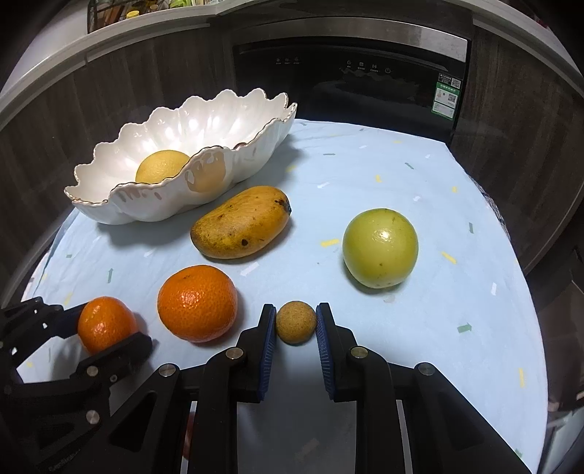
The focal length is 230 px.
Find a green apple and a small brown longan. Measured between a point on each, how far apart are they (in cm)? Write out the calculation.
Green apple: pixel (380, 241), depth ≈ 11.4 cm
Small brown longan: pixel (295, 318), depth ≈ 10.9 cm
Offset across the image ≈ 6.0 cm
Depth offset = 11.4 - 10.9 = 0.5 cm
Total distance = √(offset across the image² + depth offset²) = √(6.0² + 0.5²) = 6.0 cm
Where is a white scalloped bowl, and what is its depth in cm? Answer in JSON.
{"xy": [230, 135], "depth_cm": 28.4}
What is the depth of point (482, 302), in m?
0.120
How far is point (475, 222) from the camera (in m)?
0.170
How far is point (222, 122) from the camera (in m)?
0.288
